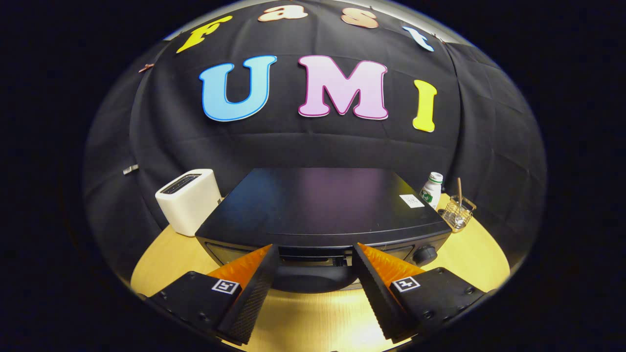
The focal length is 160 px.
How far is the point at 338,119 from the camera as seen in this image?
55.4 centimetres

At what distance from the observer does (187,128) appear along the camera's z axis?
44.6 centimetres

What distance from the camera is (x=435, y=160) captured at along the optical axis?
2.302ft

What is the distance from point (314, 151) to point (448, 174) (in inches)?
34.60

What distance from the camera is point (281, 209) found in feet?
0.616

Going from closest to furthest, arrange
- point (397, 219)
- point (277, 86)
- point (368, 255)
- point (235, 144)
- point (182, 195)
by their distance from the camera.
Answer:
1. point (368, 255)
2. point (397, 219)
3. point (182, 195)
4. point (277, 86)
5. point (235, 144)

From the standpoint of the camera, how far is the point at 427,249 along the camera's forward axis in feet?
0.490

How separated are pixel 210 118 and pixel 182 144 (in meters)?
0.175

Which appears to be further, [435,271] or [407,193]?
[407,193]

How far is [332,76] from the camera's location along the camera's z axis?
1.536 feet

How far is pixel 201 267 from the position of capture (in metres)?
0.236

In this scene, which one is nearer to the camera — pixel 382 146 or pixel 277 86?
pixel 277 86

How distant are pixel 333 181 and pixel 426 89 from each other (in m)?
0.777

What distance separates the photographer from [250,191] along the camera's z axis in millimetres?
225

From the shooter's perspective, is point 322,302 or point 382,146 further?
point 382,146

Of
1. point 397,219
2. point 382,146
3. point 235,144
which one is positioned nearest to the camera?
point 397,219

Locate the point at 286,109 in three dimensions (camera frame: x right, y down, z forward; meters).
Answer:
(-0.110, -0.299, 0.512)

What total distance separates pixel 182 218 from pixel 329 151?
55.5cm

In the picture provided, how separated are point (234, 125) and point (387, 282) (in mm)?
634

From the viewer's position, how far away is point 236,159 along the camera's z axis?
1.842 ft

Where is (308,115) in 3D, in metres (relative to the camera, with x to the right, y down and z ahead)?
(-0.029, -0.278, 0.534)

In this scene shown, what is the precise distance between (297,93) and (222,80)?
0.313 metres

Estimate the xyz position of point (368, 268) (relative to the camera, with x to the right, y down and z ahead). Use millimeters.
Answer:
(36, 69, 92)
